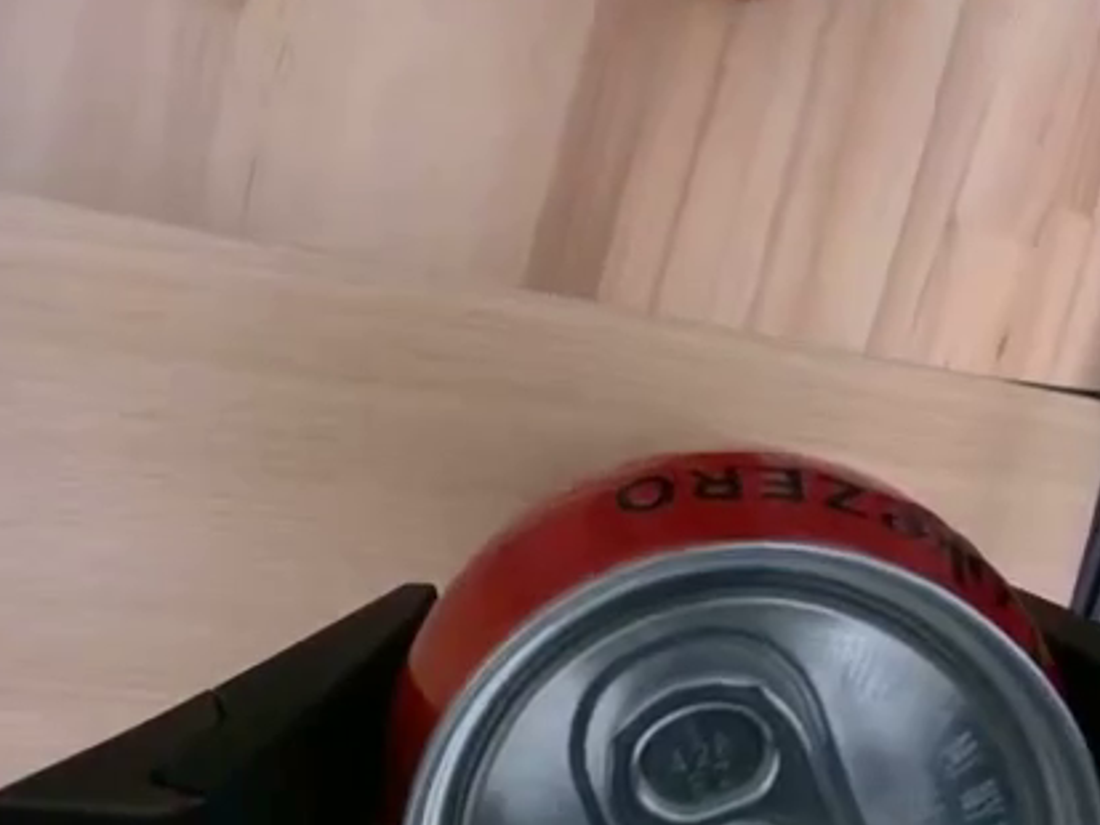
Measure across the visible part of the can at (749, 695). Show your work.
Physical span ~ 5.6 cm
Edge pixels: (400, 695), (1058, 695)
Span in pixels = 1058 - 400 = 658 px
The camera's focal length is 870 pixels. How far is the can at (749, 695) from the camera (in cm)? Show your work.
Distance = focal length * physical span / span in pixels = 870 * 5.6 / 658 = 7.4 cm
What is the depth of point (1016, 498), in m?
0.22
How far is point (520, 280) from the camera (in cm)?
31.8
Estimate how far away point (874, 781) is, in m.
0.07
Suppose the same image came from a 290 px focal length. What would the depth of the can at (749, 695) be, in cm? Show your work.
Distance = focal length * physical span / span in pixels = 290 * 5.6 / 658 = 2.5 cm
